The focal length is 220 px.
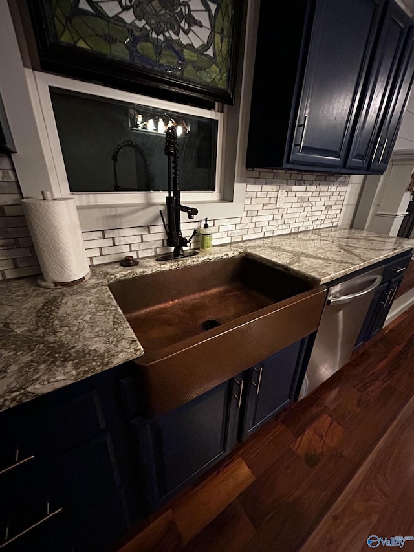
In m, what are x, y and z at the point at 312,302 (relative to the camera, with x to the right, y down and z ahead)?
(0.48, 0.12, 0.99)

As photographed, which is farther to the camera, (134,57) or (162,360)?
(134,57)

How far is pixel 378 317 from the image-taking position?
1792 millimetres

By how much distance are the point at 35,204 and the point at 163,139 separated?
74 centimetres

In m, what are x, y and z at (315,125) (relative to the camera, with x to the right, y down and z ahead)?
(0.60, -0.83, 1.21)

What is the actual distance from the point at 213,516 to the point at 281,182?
6.34ft

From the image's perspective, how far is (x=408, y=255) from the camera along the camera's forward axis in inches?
66.6

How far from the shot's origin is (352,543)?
911 mm

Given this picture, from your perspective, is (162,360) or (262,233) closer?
(162,360)

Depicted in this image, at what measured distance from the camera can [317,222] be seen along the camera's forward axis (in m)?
2.04

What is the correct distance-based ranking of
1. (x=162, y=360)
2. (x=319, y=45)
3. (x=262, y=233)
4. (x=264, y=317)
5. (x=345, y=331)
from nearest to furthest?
(x=162, y=360) → (x=264, y=317) → (x=319, y=45) → (x=345, y=331) → (x=262, y=233)

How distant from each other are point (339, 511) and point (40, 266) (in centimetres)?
169

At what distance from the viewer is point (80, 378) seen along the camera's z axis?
1.62ft

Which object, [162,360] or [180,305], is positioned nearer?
[162,360]

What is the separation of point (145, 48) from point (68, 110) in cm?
41

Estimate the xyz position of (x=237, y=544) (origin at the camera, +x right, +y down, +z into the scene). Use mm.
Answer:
(127, 1113, 906)

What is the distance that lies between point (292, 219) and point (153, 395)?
1.68 m

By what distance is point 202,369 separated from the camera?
70 centimetres

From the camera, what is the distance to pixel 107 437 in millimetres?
626

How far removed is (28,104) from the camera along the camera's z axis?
2.56ft

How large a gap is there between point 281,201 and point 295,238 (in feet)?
1.00

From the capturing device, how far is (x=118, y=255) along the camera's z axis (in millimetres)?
1130

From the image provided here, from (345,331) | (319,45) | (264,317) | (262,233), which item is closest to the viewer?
(264,317)
